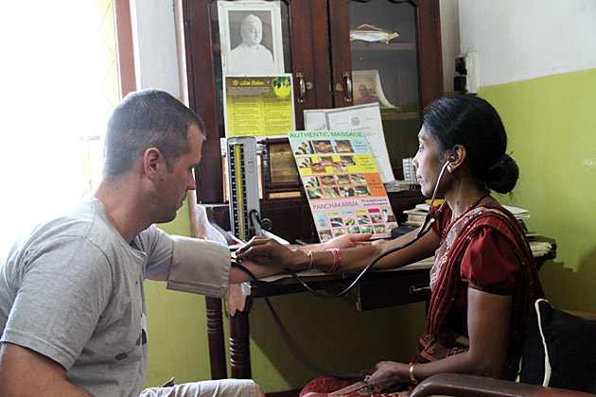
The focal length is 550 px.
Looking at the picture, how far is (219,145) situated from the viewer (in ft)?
6.52

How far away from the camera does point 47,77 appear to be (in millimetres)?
2168

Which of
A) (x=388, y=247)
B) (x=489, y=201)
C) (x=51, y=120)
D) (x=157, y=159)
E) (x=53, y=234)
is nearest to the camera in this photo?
(x=53, y=234)

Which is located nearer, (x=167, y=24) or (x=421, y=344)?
(x=421, y=344)

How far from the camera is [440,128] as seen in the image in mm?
1342

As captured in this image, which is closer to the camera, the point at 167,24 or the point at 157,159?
the point at 157,159

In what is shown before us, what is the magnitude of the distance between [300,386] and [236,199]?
124 cm

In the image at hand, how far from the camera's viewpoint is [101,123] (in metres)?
2.28

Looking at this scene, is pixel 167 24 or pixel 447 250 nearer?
pixel 447 250

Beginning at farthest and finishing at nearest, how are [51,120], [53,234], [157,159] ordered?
[51,120] → [157,159] → [53,234]

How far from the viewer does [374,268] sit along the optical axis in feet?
5.12

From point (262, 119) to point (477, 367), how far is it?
1214mm

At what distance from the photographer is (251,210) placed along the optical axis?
5.74ft

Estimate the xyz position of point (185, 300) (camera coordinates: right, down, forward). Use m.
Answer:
(-0.49, 0.44, 2.38)

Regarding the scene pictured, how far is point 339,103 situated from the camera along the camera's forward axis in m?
2.12

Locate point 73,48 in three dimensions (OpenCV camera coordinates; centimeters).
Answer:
(-91, -61, 221)

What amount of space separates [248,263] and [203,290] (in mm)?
142

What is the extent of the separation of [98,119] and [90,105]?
7 centimetres

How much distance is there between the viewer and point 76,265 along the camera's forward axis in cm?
85

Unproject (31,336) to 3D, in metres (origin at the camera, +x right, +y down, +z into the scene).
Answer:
(-0.38, 0.20, 0.79)

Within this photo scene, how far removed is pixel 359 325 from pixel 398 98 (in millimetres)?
1111

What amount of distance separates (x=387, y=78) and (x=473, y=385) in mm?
1476

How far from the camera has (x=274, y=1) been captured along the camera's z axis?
2.02 meters
